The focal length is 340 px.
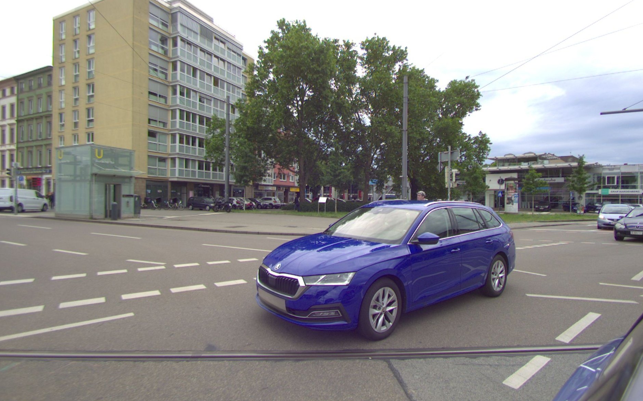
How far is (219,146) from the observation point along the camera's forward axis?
34955mm

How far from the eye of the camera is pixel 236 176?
3094 centimetres

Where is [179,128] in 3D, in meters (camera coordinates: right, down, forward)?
(-16.43, -8.04, 38.98)

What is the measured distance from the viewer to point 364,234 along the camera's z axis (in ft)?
14.7

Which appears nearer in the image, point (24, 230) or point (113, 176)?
point (24, 230)

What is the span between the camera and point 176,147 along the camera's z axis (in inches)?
1525

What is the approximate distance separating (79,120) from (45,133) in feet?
26.2

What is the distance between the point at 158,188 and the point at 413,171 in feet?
107

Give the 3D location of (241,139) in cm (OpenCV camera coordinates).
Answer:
(-885, -652, 3737)

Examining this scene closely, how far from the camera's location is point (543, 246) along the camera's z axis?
38.0 feet

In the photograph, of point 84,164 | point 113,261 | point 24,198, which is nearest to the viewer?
point 113,261

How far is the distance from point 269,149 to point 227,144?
6.95m

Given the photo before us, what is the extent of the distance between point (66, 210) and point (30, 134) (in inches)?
1352

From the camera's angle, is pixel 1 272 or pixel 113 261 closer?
pixel 1 272

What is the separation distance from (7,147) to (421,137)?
5668 centimetres

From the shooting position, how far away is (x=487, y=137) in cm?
4277

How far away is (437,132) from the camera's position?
39896 millimetres

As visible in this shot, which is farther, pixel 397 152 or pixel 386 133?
pixel 397 152

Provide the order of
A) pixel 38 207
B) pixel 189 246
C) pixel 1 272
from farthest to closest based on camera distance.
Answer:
pixel 38 207 → pixel 189 246 → pixel 1 272

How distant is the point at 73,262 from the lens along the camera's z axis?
717 centimetres

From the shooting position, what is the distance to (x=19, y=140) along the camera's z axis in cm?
4605

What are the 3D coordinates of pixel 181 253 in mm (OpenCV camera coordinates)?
(-3511, 1288, 8470)

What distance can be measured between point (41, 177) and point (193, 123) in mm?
21356
